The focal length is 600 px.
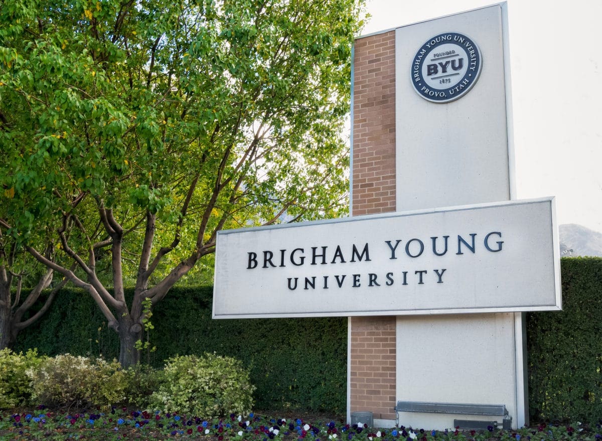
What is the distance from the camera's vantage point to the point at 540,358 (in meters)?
7.94

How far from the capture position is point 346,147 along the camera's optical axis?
500 inches

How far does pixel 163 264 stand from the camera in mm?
17078

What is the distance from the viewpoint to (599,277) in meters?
7.71

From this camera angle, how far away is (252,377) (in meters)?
10.2

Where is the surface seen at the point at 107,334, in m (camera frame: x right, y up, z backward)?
(-4.03, -2.38, -12.55)

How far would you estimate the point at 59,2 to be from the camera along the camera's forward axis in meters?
9.45

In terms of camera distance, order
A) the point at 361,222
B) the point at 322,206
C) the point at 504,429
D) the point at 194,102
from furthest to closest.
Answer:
the point at 322,206 → the point at 194,102 → the point at 361,222 → the point at 504,429

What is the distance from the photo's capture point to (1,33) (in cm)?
811

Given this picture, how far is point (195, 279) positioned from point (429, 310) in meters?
14.4

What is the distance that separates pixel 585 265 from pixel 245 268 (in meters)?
4.68

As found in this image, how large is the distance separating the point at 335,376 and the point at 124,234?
5029 millimetres

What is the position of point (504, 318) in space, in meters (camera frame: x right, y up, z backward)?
(2.45, -1.18, -7.26)

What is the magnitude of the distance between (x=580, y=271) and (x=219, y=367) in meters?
5.19

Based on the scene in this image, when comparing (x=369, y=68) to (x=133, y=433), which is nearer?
(x=133, y=433)

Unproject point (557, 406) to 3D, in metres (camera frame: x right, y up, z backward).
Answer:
(3.26, -2.37, -7.68)

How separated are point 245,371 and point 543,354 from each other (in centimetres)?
439

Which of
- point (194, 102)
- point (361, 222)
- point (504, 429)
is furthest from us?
point (194, 102)

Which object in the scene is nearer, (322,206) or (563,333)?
(563,333)

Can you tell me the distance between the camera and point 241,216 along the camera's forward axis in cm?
1350

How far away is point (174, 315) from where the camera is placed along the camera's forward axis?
1160cm

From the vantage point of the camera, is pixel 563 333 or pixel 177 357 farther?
pixel 177 357

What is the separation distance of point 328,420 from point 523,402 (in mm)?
2875
